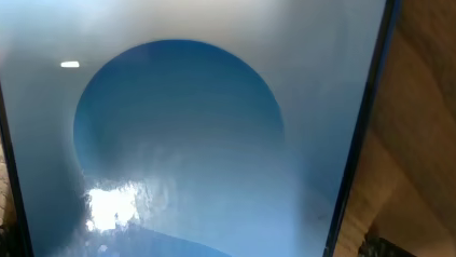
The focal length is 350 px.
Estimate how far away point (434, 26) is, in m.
0.07
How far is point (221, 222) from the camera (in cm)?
8.5
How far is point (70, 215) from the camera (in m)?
0.08
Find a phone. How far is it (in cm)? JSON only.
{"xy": [184, 48], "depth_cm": 6.9}
